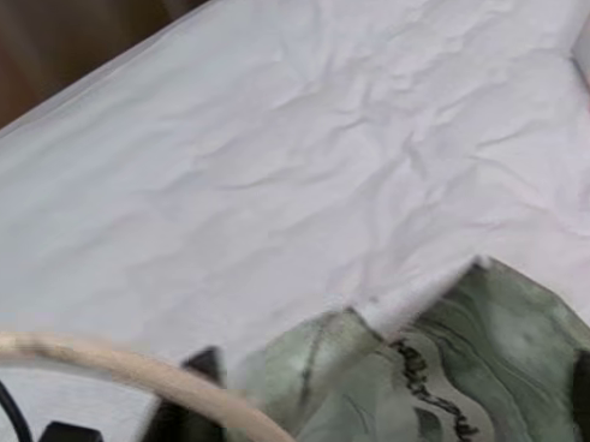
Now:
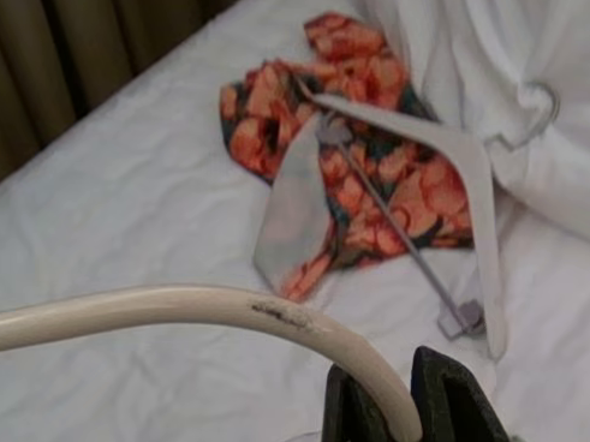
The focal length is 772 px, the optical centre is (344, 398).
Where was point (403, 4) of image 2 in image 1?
out of view
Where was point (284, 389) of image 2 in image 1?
[578, 208]
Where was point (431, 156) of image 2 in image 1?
out of view
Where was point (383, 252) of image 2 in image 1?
out of view
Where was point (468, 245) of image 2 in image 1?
out of view
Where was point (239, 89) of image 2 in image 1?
out of view
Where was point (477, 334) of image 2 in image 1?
out of view
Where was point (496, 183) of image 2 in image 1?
out of view
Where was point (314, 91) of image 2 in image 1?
out of view
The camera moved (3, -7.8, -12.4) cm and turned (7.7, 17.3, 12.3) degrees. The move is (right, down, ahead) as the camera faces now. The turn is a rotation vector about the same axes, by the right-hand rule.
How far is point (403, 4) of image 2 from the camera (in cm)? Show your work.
Same point in image 1: out of view, so can't triangulate
Estimated depth ≈ 100.4 cm
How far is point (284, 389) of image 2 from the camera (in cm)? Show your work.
Same point in image 1: (578, 208)
Lens distortion: small
With the camera's turn undone = (578, 208) rotated by (-7.7, -17.3, -12.3) degrees = (305, 302)
Disparity in y = 302 - 389 = -87 px
Pixels from centre = 302 - 398 = -96 px
Depth = (focal length · move down - pixels from centre · move ahead) / disparity = (772 · (-7.8) - (-96) · (-12.4)) / (-87) = (-6021.6 - 1190.4) / (-87) = -7212 / (-87) = 82.9 cm
